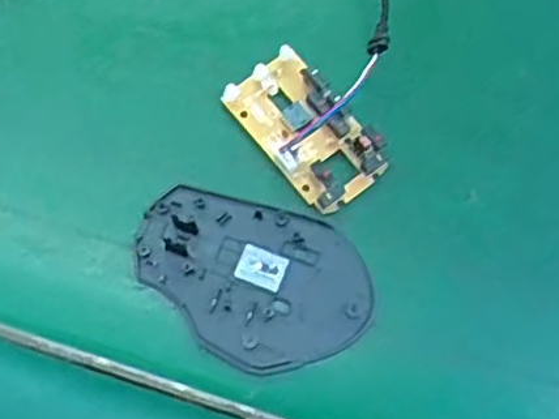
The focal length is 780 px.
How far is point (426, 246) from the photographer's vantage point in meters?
0.548

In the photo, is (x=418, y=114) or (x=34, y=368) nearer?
(x=34, y=368)

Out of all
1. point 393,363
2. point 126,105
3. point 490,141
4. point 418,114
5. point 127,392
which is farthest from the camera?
point 393,363

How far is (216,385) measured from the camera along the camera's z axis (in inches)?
13.59

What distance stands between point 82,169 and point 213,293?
88 mm

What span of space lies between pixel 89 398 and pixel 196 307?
0.204 feet

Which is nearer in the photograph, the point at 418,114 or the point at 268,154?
the point at 268,154

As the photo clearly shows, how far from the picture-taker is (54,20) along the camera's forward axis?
39.7cm

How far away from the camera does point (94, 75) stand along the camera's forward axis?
15.18 inches

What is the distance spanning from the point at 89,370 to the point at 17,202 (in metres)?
0.088

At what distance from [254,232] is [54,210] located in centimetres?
9.6

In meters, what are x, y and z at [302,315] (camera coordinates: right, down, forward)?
(0.010, 0.048, 0.354)

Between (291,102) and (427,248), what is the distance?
0.680ft

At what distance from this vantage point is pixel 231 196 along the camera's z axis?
367mm

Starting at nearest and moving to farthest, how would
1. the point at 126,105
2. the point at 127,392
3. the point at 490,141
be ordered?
the point at 127,392 → the point at 126,105 → the point at 490,141

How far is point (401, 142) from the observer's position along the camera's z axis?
0.544m

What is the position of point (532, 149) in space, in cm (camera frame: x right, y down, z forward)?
(14.1, -3.4, 44.2)

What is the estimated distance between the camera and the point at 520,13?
0.472m

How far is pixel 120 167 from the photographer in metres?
0.370

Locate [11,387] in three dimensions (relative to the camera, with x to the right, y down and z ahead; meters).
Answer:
(-0.119, 0.079, 0.342)

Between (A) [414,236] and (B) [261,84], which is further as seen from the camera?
(A) [414,236]

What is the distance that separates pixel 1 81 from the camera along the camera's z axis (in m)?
0.385

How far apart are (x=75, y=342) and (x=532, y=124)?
0.271 metres
